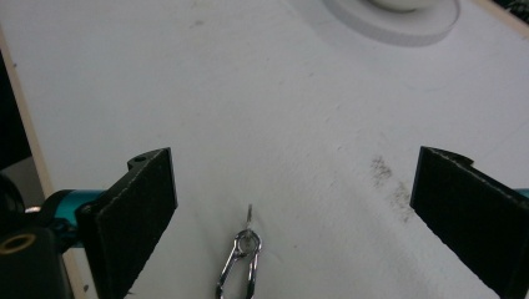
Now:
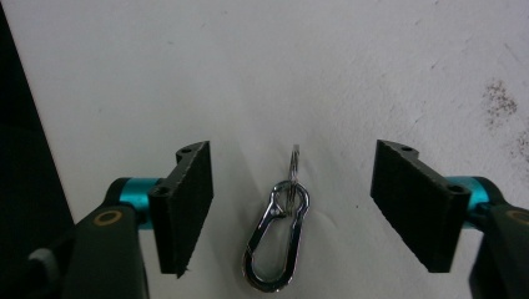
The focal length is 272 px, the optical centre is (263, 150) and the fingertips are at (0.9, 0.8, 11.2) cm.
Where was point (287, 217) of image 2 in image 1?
[246, 256]
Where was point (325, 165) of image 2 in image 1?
[271, 217]
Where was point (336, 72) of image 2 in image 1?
[276, 154]
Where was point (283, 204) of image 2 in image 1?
[243, 248]
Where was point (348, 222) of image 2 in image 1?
[290, 258]
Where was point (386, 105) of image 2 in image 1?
[310, 175]
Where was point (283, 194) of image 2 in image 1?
[243, 240]
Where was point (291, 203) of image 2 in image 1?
[248, 247]
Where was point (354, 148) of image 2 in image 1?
[291, 205]
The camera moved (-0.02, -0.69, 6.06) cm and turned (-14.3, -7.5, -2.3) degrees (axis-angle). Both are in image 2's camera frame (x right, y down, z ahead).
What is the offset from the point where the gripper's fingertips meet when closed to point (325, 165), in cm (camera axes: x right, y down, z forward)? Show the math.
Match in image 1: (271, 217)
Lens distortion: small
With the camera's turn undone = (271, 217) rotated by (14.3, 7.5, 2.3) degrees = (305, 149)
Parallax in x = 305 - 325 = -20 px
Pixels from centre = 305 - 263 = 42 px
Depth = (focal length * move right - pixels from centre * move ahead) / parallax = (272 * (-0.02) - 42 * 6.06) / (-20) = (-5.44 - 254.52) / (-20) = -259.96 / (-20) = 13.0 cm
Right of the camera = (x - centre x) * depth / focal length = (325 - 263) * 13.0 / 272 = 3.0 cm
Down from the camera = (y - centre y) * depth / focal length = (165 - 150) * 13.0 / 272 = 0.7 cm
Offset = (right, down, depth) - fingertips = (3.0, 0.7, 13.0) - (0.9, 0.8, 11.2) = (2.1, -0.1, 1.8) cm
If I closed now, would that point be between the fingertips? no
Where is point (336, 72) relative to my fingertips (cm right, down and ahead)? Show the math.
Match in image 1: (276, 154)
Lens distortion: small
With the camera's turn undone = (276, 154) rotated by (14.3, 7.5, 2.3) degrees = (314, 86)
Parallax in x = 314 - 336 = -22 px
Pixels from centre = 314 - 263 = 51 px
Depth = (focal length * move right - pixels from centre * move ahead) / parallax = (272 * (-0.02) - 51 * 6.06) / (-22) = (-5.44 - 309.06) / (-22) = -314.5 / (-22) = 14.3 cm
Right of the camera = (x - centre x) * depth / focal length = (336 - 263) * 14.3 / 272 = 3.8 cm
Down from the camera = (y - centre y) * depth / focal length = (72 - 150) * 14.3 / 272 = -4.1 cm
Offset = (right, down, depth) - fingertips = (3.8, -4.1, 14.3) - (0.9, 0.8, 11.2) = (2.9, -4.9, 3.1) cm
If I closed now, would that point be between the fingertips? no
